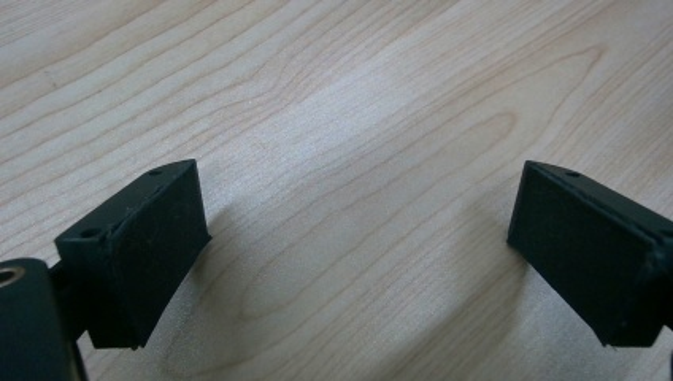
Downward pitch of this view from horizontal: 68 deg
